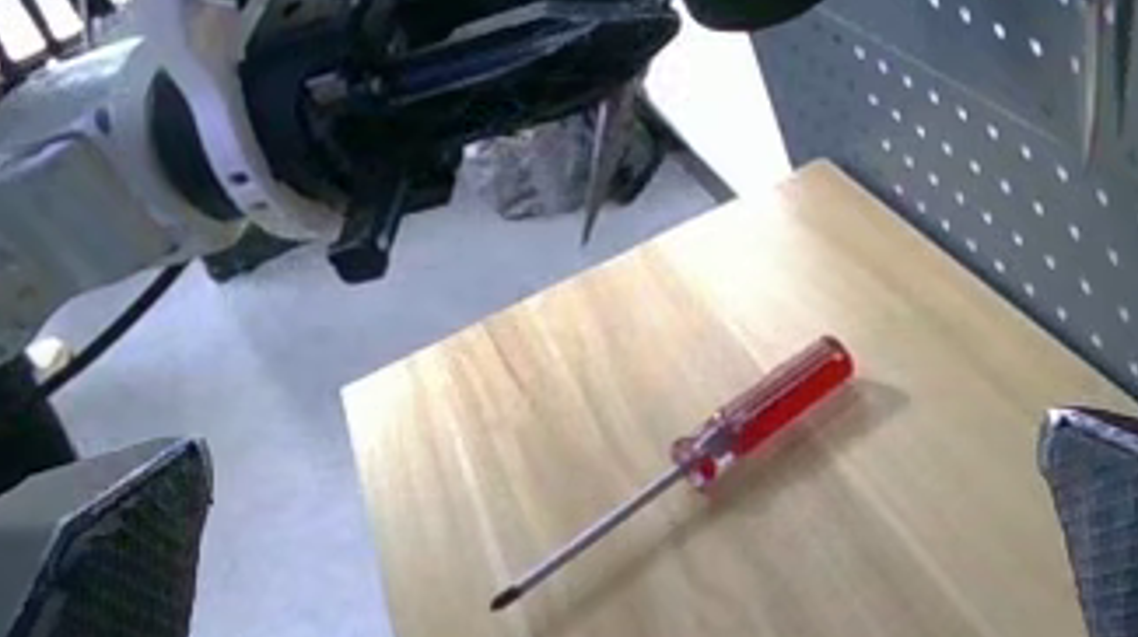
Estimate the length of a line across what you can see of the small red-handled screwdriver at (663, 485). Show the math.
Physical size ~ 17.5 cm
Endpoints: (501, 608), (845, 349)
Size in the image = sqrt((845 - 501)**2 + (608 - 349)**2) = 431 px
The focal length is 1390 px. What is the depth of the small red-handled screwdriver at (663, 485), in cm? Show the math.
Distance from the camera = focal length * physical size / size in the image = 1390 * 17.5 / 431 = 56.4 cm
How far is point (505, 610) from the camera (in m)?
0.556
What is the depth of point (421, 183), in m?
0.365
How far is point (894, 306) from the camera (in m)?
0.609
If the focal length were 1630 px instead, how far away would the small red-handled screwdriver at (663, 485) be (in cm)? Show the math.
Distance from the camera = focal length * physical size / size in the image = 1630 * 17.5 / 431 = 66.2 cm
